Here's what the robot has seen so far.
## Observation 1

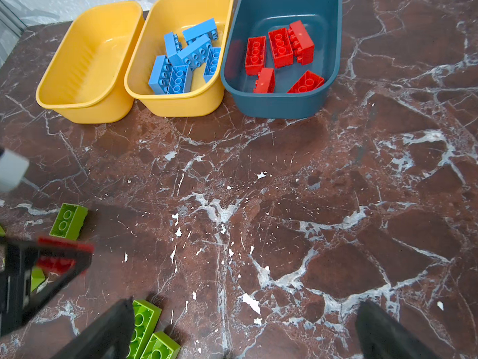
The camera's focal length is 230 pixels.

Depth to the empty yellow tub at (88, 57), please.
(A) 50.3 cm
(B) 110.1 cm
A
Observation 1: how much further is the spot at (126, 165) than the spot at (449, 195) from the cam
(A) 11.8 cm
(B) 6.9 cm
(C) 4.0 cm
A
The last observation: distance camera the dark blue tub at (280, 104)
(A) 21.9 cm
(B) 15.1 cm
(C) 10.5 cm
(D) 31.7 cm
D
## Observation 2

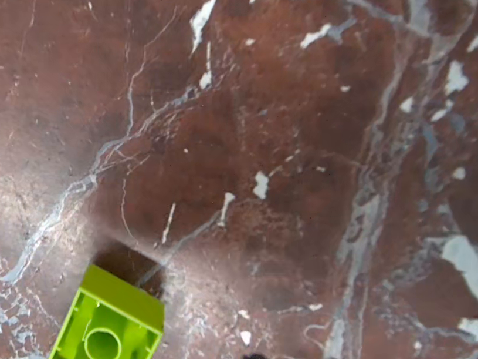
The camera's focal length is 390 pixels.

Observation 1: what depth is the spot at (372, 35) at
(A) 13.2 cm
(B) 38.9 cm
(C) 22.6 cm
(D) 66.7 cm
B
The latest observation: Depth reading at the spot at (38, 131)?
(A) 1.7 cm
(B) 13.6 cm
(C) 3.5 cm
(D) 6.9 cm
B
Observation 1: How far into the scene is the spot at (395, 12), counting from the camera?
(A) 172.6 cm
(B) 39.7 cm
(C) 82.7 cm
B
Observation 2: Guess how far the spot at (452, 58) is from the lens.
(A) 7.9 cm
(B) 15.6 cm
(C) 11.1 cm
B
